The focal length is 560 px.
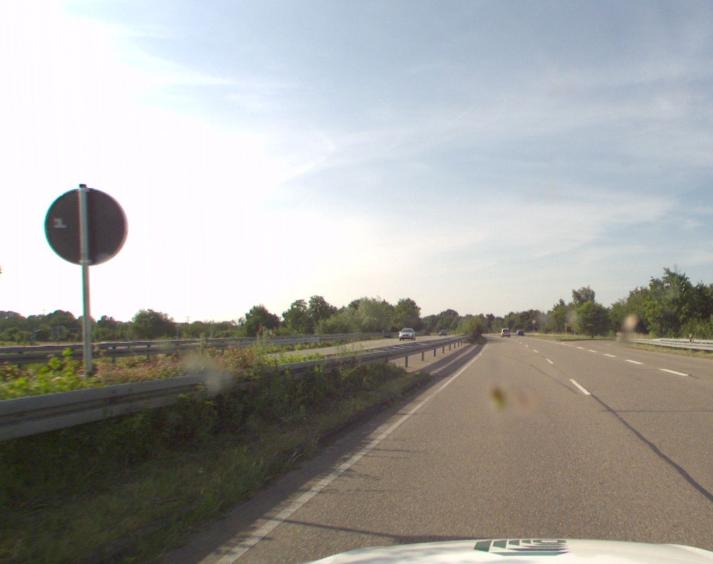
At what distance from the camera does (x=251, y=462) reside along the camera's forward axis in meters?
6.21

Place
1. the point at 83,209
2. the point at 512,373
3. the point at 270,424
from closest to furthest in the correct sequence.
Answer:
the point at 83,209, the point at 270,424, the point at 512,373

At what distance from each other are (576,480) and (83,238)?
5388 mm

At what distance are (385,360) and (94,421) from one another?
36.6 feet

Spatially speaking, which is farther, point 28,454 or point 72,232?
point 72,232

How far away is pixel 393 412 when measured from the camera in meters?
10.5

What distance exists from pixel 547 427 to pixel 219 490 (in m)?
4.85

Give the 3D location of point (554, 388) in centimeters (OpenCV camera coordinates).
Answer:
(499, 261, 1334)

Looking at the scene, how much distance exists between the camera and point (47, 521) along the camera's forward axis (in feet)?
15.1

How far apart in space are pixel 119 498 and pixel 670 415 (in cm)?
788

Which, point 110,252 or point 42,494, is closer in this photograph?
point 42,494

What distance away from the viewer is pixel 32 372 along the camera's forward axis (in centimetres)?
549

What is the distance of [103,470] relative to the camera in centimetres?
579

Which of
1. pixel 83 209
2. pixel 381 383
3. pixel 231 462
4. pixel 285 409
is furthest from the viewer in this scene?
pixel 381 383

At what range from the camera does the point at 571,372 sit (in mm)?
17871

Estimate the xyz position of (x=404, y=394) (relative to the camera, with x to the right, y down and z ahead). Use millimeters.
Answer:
(1204, 2544, 13054)

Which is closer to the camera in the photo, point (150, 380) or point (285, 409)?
point (150, 380)

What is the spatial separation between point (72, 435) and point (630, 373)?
1546cm

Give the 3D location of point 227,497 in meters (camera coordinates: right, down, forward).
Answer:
(-1.04, 1.89, 5.36)

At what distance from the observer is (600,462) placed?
225 inches

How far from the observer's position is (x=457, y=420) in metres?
9.14

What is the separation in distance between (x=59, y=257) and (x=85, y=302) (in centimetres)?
51

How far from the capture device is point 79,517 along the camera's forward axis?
4615 millimetres
